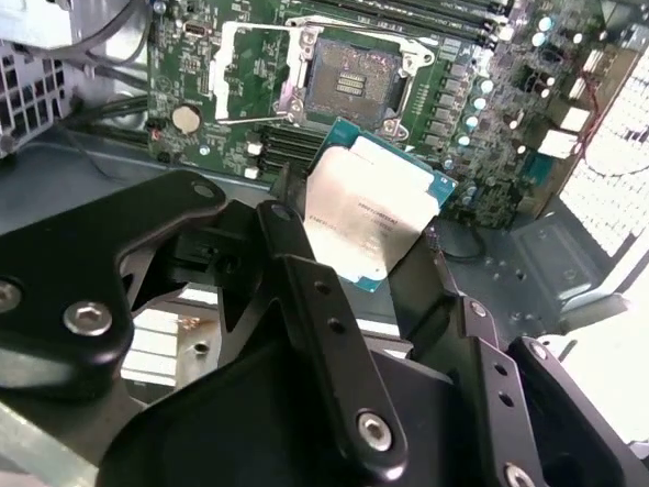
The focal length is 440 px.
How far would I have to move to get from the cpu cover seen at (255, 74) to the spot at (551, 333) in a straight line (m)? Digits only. 0.253
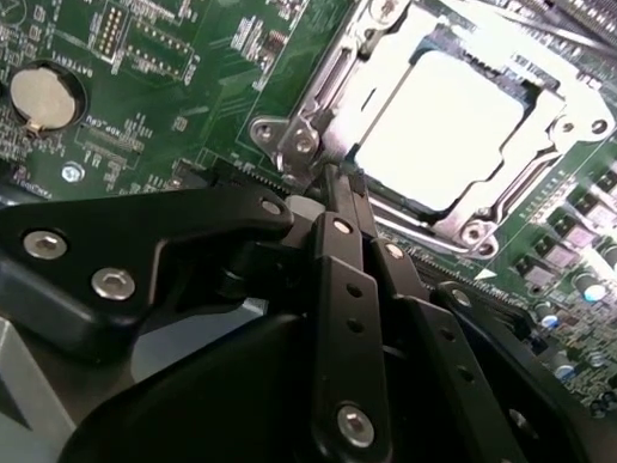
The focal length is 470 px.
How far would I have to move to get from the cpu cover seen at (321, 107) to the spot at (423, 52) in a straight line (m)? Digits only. 0.034
